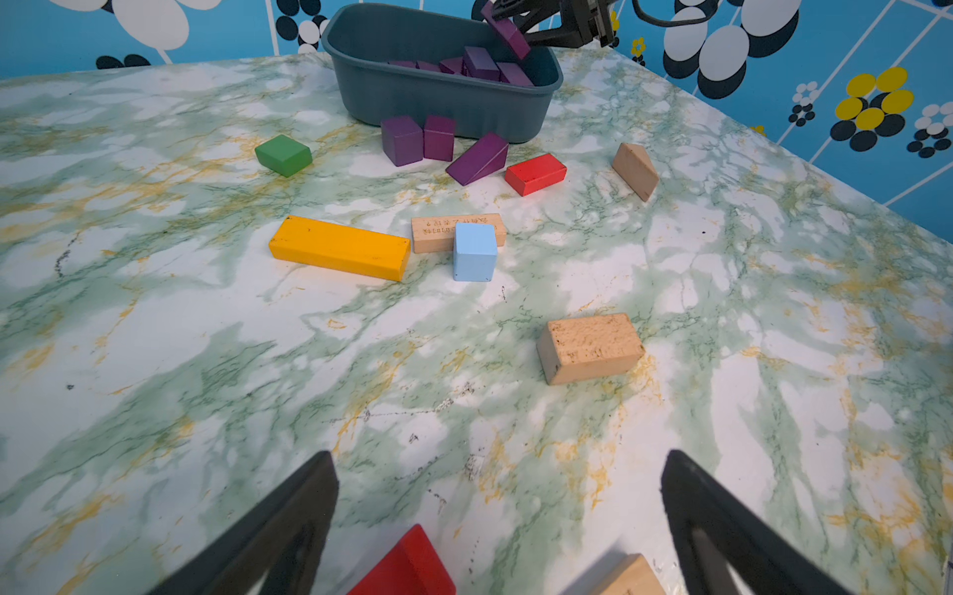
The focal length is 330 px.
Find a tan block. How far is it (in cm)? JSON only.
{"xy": [590, 348], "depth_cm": 20.9}
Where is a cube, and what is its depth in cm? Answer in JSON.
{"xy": [283, 153], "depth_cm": 28.7}
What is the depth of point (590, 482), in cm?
18.9
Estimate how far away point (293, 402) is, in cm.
18.7
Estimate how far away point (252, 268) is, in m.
0.23
